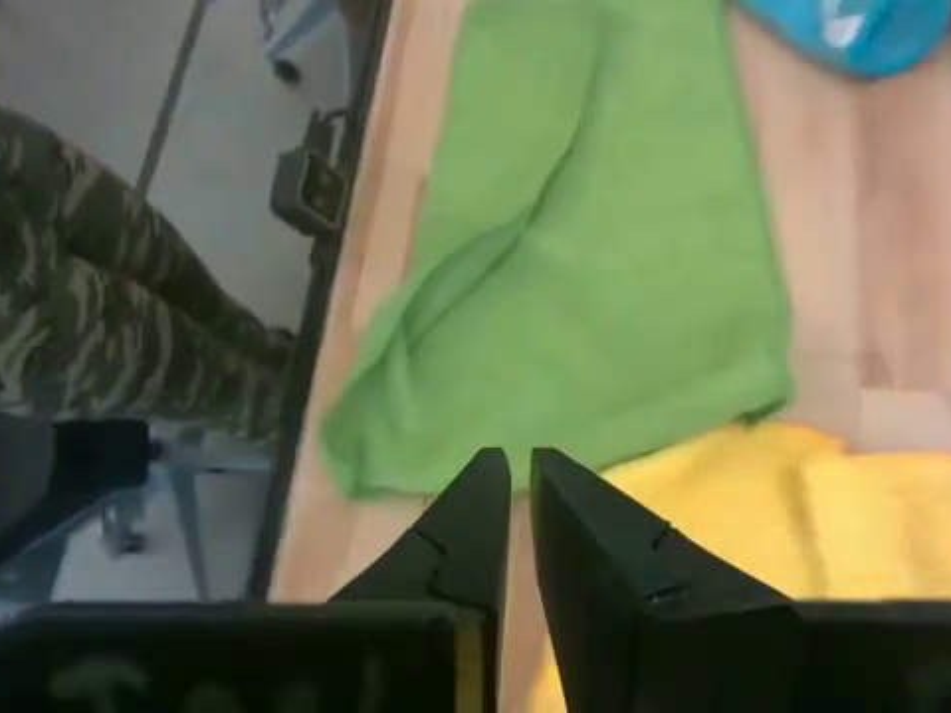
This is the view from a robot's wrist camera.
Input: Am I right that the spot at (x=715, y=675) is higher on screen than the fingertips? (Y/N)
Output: N.
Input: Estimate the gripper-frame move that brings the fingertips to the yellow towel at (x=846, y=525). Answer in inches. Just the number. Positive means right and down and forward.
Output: 6.3, 4.4, 5.6
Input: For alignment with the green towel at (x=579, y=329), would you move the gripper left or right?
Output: right
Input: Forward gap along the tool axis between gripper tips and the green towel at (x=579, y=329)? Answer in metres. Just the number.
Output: 0.254
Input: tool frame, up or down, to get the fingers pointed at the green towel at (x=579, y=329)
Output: down
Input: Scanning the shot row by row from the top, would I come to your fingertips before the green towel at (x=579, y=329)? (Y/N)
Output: N.
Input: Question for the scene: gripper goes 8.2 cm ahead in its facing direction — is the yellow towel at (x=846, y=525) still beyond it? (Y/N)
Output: Y.
